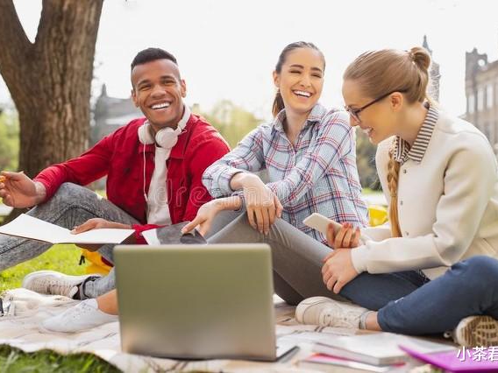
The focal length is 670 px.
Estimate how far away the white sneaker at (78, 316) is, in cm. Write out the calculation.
Edges: (40, 327), (117, 316)
True size parallel to the image plane: about 29.5 cm
Apparent size = sqrt((117 - 40)^2 + (327 - 316)^2) = 78 px
Depth = focal length * true size / apparent size = 670 * 29.5 / 78 = 253.4 cm
